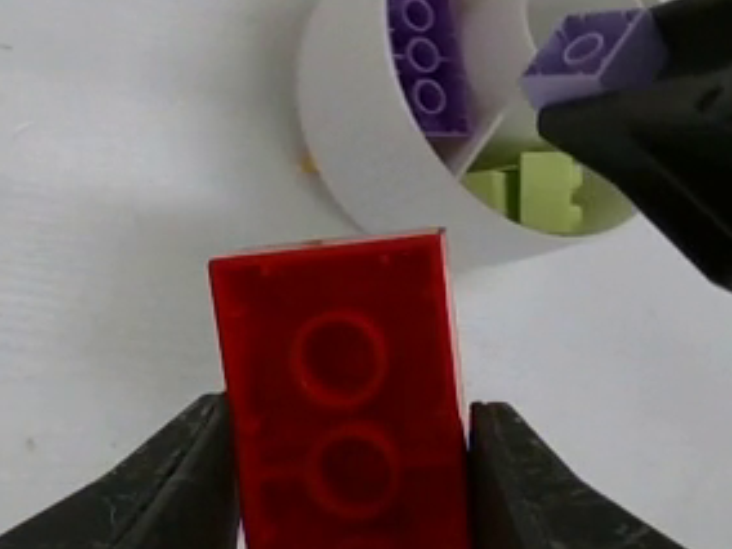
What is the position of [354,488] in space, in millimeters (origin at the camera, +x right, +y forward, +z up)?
(-2, 139, -30)

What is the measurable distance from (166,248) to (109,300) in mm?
31

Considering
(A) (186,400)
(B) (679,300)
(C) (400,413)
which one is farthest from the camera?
(B) (679,300)

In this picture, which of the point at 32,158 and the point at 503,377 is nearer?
the point at 32,158

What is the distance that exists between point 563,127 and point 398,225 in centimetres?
11.2

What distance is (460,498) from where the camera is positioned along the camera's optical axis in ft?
0.450

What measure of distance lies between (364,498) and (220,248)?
0.281 m

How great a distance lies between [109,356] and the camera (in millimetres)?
381

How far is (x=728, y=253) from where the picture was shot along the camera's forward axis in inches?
11.04

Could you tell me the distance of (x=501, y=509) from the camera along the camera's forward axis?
10.2cm

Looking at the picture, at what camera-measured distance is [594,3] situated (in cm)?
38.9

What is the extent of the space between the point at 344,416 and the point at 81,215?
0.270 metres

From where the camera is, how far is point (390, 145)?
0.367m

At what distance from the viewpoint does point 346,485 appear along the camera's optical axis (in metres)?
0.139

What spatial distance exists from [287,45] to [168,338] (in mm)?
141

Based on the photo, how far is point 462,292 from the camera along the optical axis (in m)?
0.465

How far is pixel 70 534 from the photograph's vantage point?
9.3 cm

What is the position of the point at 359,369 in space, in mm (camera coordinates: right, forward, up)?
(-1, 138, -13)

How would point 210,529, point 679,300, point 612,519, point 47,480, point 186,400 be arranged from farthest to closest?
point 679,300 → point 186,400 → point 47,480 → point 210,529 → point 612,519

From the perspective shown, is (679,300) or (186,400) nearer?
(186,400)

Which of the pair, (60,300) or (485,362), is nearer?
(60,300)

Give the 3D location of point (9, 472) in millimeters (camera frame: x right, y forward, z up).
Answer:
(-126, 355, -70)

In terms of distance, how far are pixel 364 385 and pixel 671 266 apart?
431 mm
